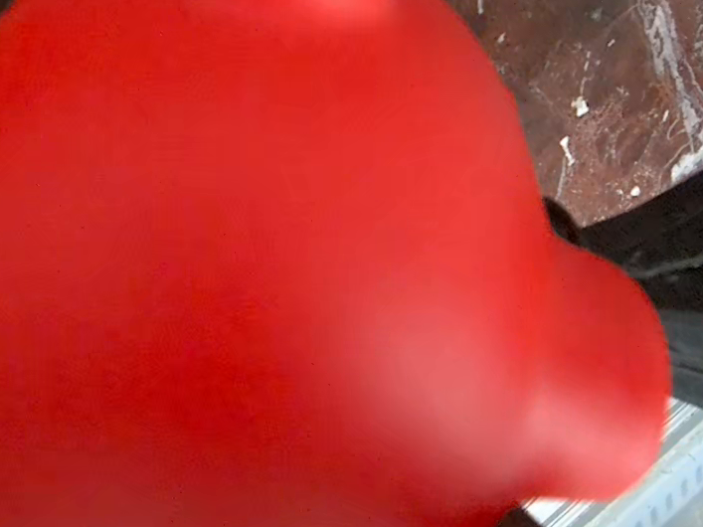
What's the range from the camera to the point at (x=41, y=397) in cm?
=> 6.6 centimetres.
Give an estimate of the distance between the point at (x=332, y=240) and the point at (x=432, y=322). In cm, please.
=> 1.4 centimetres.
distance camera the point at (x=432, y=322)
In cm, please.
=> 7.7 centimetres.
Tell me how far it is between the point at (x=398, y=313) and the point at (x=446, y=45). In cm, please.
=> 3.2 centimetres.
